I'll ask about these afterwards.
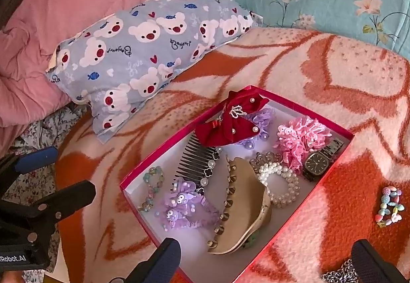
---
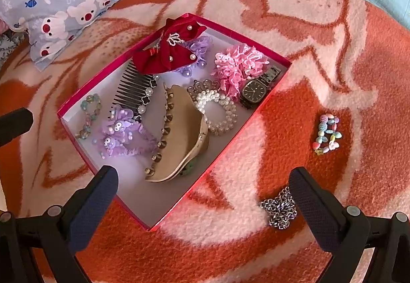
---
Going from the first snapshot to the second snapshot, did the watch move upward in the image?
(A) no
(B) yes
B

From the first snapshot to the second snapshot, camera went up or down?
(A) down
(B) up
A

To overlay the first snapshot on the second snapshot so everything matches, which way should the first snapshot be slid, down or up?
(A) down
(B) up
B

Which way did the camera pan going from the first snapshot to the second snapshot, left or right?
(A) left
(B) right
B

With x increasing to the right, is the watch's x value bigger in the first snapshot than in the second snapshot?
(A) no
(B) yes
B

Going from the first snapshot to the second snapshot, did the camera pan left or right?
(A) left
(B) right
B

